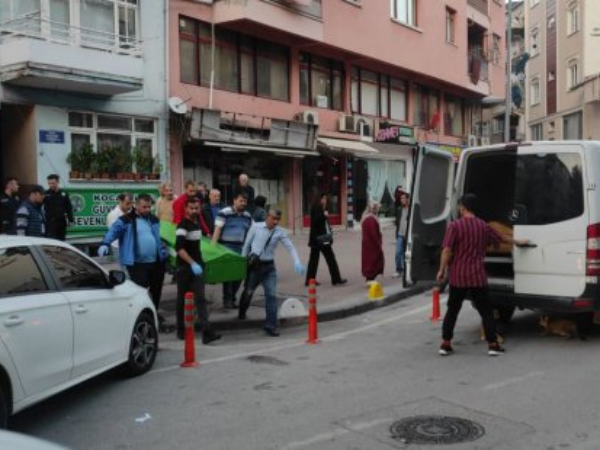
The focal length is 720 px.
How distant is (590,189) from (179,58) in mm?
13900

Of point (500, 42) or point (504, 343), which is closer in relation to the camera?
point (504, 343)

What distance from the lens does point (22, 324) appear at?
5189 mm

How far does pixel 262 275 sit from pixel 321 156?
15805 millimetres

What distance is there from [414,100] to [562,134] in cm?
1855

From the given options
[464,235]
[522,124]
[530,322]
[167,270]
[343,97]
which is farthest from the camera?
[522,124]

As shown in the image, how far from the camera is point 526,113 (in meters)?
50.2

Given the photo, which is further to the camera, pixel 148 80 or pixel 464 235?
pixel 148 80

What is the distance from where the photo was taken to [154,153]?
737 inches

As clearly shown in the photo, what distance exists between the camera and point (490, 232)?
7.63 m

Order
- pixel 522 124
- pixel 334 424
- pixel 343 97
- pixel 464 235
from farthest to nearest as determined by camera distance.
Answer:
pixel 522 124, pixel 343 97, pixel 464 235, pixel 334 424

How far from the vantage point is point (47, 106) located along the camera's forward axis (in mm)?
16267

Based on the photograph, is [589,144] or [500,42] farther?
[500,42]

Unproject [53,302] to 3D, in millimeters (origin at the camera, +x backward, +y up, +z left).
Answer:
(-5639, -590, 1865)

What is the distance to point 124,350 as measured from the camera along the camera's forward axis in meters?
6.73

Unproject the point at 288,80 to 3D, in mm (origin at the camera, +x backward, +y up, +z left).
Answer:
(-23074, 4619, 360)

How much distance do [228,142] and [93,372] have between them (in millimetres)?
14089

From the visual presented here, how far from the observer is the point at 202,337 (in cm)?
896

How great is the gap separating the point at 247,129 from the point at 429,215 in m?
12.2

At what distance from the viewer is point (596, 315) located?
8.06 metres

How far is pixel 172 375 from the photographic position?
7157 millimetres

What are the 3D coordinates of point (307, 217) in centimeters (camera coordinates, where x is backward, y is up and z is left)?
(-2412, 27, -25)

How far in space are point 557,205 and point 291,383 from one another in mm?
3595
